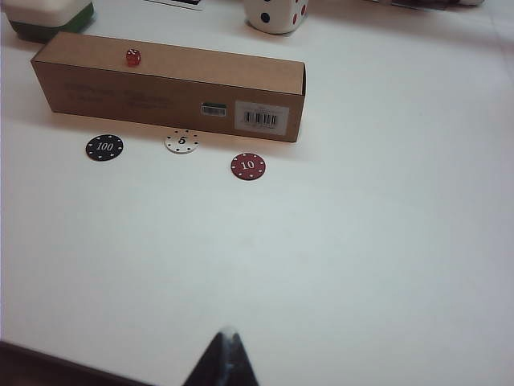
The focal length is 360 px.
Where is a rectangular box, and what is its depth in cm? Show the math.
Location: (161, 84)
Edge pixels: (33, 69), (303, 103)
Size in the image = sqrt((303 - 33)^2 + (103 - 69)^2) = 272 px
Physical size: about 29.2 cm
Depth = focal length * physical size / size in the image = 360 * 29.2 / 272 = 38.6 cm
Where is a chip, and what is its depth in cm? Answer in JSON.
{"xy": [181, 141], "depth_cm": 42.0}
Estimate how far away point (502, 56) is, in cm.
60.2
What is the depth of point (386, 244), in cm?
35.6
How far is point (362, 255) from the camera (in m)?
0.346
